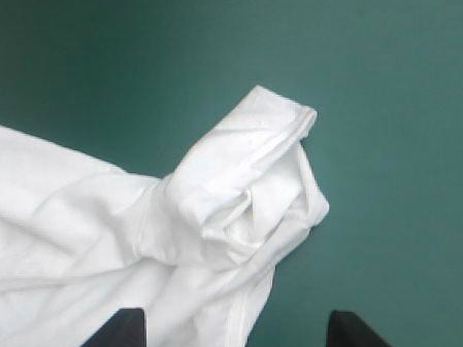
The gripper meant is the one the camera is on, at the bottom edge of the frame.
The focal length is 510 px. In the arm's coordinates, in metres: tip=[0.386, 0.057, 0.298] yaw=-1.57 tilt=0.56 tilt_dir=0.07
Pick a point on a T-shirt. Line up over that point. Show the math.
T-shirt: at (15, 256)
Going straight down, the gripper lands at: (243, 326)
Gap right in the image ≈ -0.153 m
Gap up in the image ≈ 0.043 m
Image right, in the arm's axes = (cos(yaw), sin(yaw)) = (cos(-1.57), sin(-1.57)) = (0.001, -1.000)
Image up, in the arm's axes = (-sin(yaw), cos(yaw)) = (1.000, 0.001)
Move = gap right × image right + gap up × image up = -0.153 × (0.001, -1.000) + 0.043 × (1.000, 0.001) = (0.043, 0.153) m
New position = tip + move = (0.386, 0.057) + (0.043, 0.153) = (0.429, 0.210) m
Distance to move = √(0.043² + 0.153²) = 0.159 m
Lined up to begin with (within 0.02 m)? 0.159 ≥ 0.02, so no
